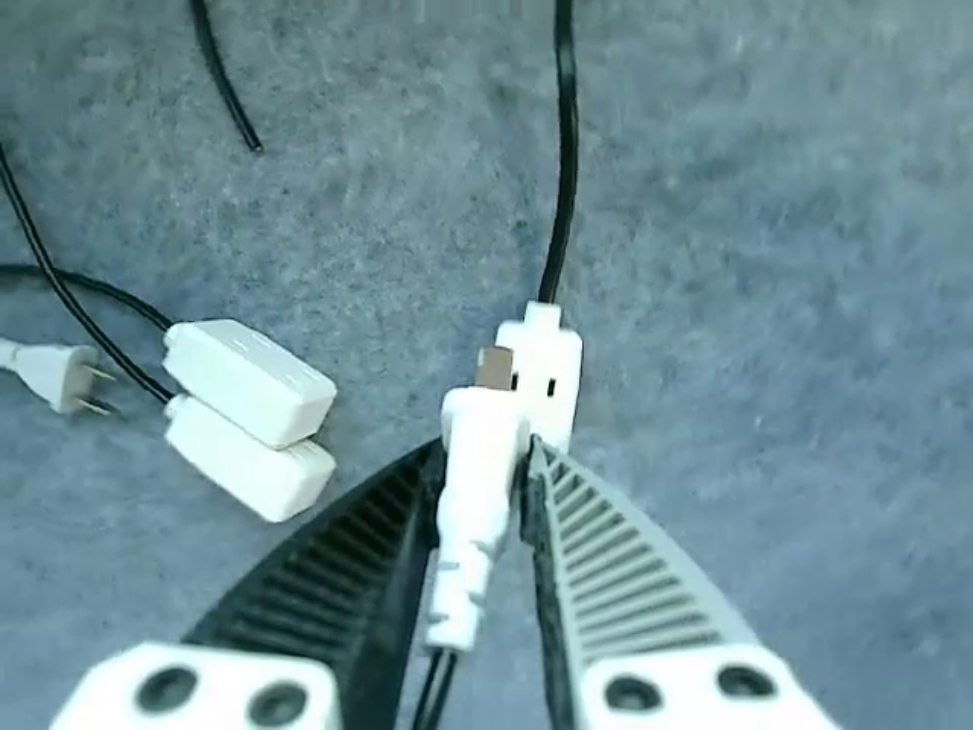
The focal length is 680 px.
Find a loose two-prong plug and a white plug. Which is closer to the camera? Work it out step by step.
Loose two-prong plug: at (53, 376), depth ≈ 23.2 cm
White plug: at (473, 510), depth ≈ 11.6 cm
Compare the depths: 11.6 < 23.2
Closer to the camera: white plug
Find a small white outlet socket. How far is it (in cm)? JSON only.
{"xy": [551, 373], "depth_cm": 21.4}
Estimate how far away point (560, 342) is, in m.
0.214
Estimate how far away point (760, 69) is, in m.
0.221
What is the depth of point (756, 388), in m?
0.233
